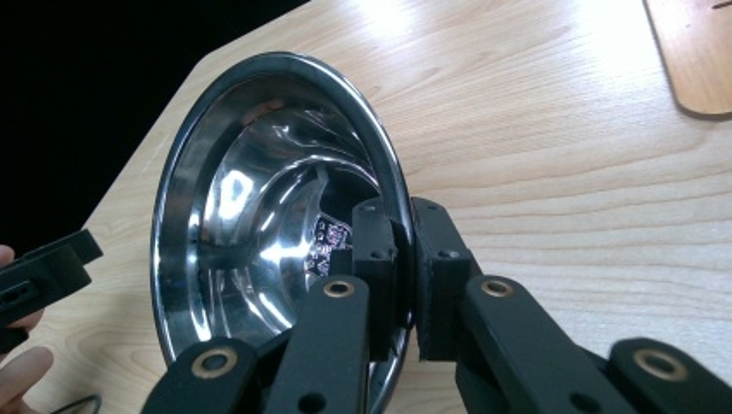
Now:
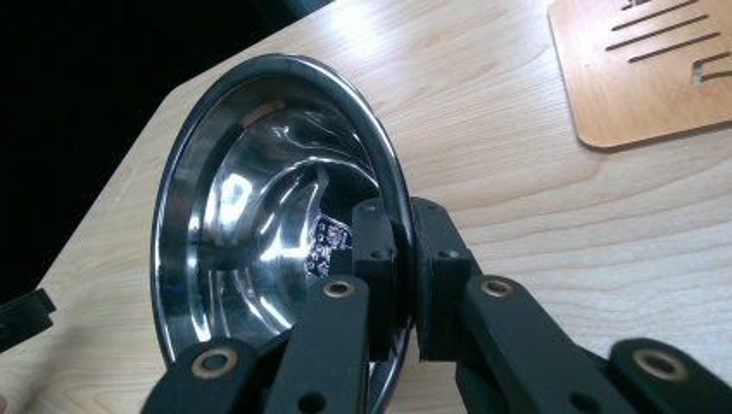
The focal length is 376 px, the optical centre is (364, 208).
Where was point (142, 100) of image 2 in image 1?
[167, 70]
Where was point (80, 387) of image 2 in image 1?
[116, 344]
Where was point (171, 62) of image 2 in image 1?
[197, 32]
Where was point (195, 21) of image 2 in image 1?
out of view
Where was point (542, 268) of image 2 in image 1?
[637, 243]
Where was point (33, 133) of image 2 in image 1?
[62, 97]
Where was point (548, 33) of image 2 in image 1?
out of view
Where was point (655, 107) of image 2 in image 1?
out of view
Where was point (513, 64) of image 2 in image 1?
[593, 27]
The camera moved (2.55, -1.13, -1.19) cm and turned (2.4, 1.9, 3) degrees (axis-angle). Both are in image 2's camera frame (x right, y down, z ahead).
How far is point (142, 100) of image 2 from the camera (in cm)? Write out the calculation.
Match in image 1: (167, 70)
Lens distortion: small
Without the rotation = (167, 70) rotated by (-2.4, -1.9, -3) degrees = (147, 96)
Shift in x = 147 − 142 = 5 px, too small to triangulate
Estimated depth ≈ 114.6 cm
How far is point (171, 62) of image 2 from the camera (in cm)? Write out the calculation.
Match in image 1: (197, 32)
Lens distortion: small
Without the rotation = (197, 32) rotated by (-2.4, -1.9, -3) degrees = (176, 57)
Shift in x = 176 − 171 = 5 px, too small to triangulate
Estimated depth ≈ 122.7 cm
